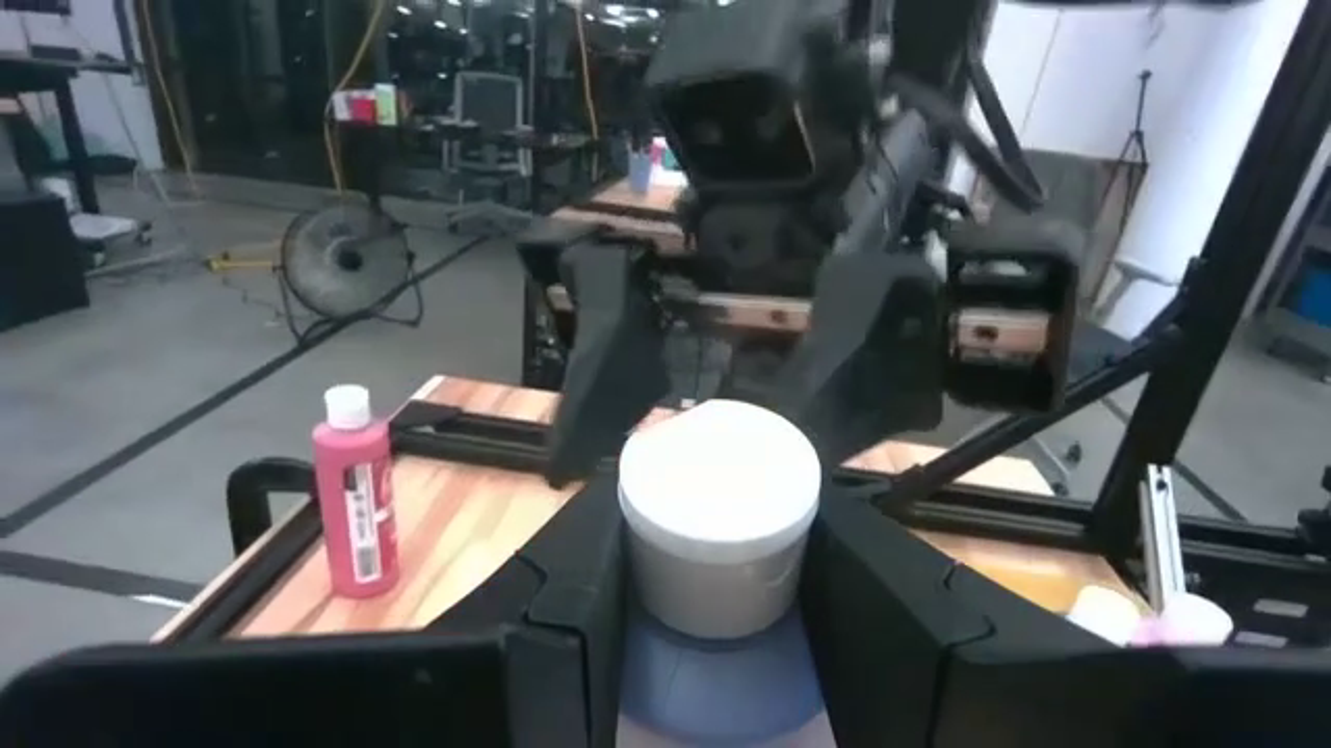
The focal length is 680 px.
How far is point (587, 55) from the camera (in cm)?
430.1
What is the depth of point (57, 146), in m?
3.501
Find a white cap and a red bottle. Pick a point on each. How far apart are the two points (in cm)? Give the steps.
White cap: pixel (718, 466), depth ≈ 9.0 cm
Red bottle: pixel (354, 458), depth ≈ 46.5 cm
Gap across the image ≈ 22.9 cm
Depth gap = 46.5 - 9.0 = 37.5 cm
Total distance = √(gap across the image² + depth gap²) = √(22.9² + 37.5²) = 43.9 cm
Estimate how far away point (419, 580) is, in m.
0.535
